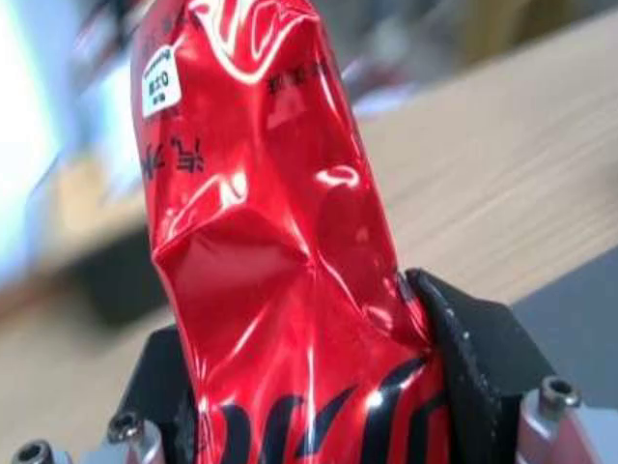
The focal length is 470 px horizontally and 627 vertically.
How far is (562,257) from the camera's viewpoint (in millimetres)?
419

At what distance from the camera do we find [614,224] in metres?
0.435

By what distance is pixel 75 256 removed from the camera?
35.9 cm

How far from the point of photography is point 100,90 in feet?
1.318

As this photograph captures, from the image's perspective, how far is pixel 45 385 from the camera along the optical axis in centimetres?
38.7

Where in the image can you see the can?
[281, 313]

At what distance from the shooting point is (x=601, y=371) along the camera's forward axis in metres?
0.353

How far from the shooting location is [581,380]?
1.152 ft

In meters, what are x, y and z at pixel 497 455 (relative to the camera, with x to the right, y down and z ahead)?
(0.035, 0.031, 0.086)

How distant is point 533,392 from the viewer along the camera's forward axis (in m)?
0.085
